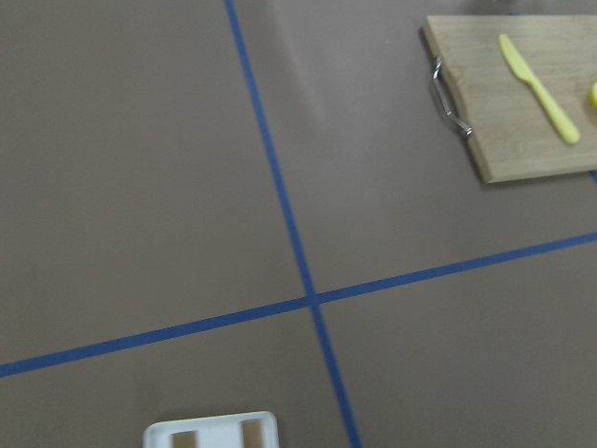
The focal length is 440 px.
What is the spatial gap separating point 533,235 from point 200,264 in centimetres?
40.3

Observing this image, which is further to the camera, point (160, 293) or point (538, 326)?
point (538, 326)

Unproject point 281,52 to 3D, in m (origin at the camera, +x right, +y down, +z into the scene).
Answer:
(-0.021, -0.208, 0.536)

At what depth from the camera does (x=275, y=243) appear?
0.45 meters

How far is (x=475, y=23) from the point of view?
62.6 cm

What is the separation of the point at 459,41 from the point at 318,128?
0.26 m

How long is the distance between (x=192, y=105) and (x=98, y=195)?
0.14 metres

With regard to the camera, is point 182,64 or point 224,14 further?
point 224,14

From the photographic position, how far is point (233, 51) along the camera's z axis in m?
0.52

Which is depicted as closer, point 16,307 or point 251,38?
point 16,307

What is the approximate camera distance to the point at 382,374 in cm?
43.2

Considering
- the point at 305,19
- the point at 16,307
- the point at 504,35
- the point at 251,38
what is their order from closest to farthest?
1. the point at 16,307
2. the point at 251,38
3. the point at 305,19
4. the point at 504,35

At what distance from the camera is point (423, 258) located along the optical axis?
490 mm

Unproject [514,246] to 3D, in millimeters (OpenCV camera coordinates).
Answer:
(260, 27, 530)

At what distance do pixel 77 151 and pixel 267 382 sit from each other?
284 millimetres

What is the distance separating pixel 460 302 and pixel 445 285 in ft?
0.08

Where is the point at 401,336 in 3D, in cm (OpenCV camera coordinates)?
(10.6, 11.5, 45.1)

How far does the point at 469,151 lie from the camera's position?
55.5cm

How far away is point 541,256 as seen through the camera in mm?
536

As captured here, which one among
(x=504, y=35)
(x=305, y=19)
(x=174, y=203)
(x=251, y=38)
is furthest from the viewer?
(x=504, y=35)

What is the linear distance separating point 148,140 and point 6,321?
0.679ft

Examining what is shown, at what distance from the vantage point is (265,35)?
53.8cm

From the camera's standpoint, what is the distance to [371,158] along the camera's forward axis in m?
0.52
